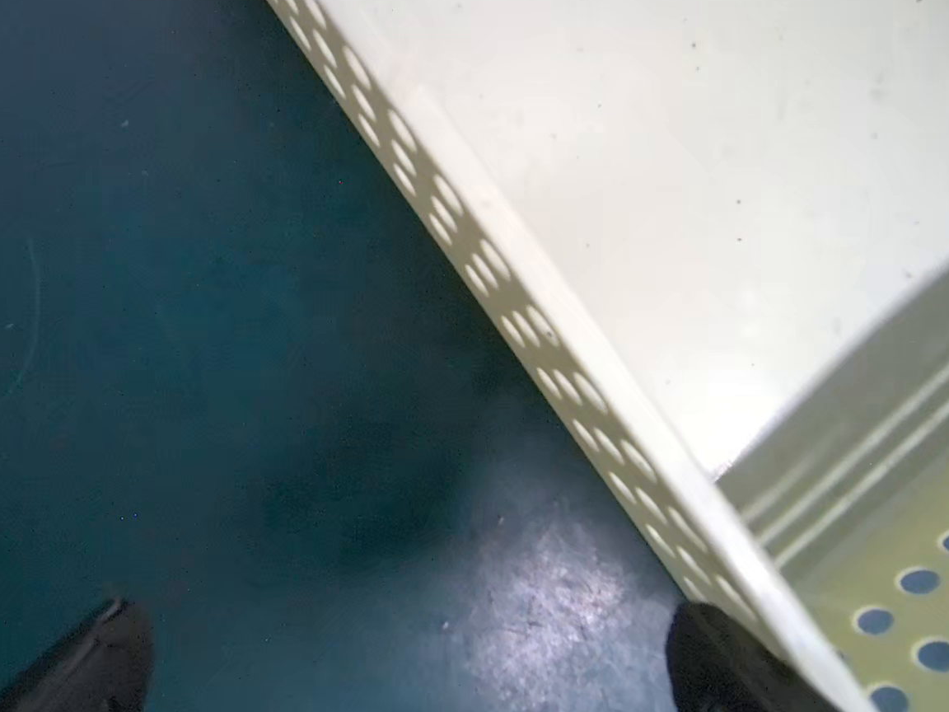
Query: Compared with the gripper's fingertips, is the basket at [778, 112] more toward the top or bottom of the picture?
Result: Top.
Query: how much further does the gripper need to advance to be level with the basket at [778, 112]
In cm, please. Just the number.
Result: 10.6
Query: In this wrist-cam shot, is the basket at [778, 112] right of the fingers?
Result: Yes.
